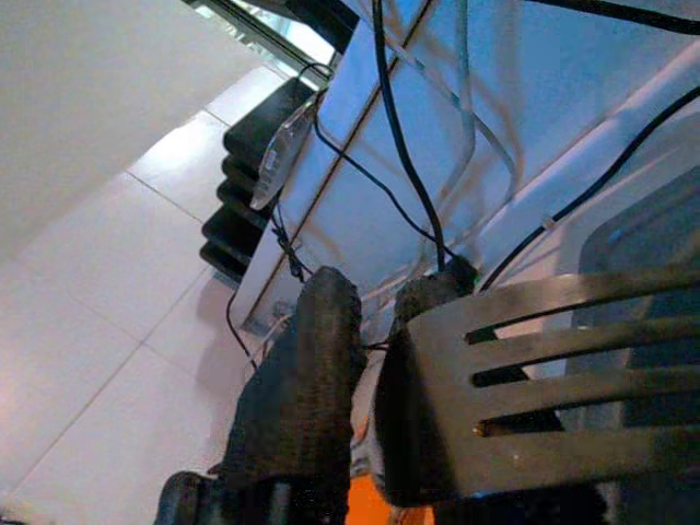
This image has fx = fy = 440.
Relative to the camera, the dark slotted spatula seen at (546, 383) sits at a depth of seven centimetres.
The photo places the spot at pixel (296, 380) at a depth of seven centimetres.
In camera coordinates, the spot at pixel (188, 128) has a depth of one hundred three centimetres.
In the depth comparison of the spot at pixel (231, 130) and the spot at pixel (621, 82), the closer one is the spot at pixel (621, 82).
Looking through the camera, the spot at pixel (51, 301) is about seventy-five centimetres away.
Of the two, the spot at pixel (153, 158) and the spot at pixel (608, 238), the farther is the spot at pixel (153, 158).
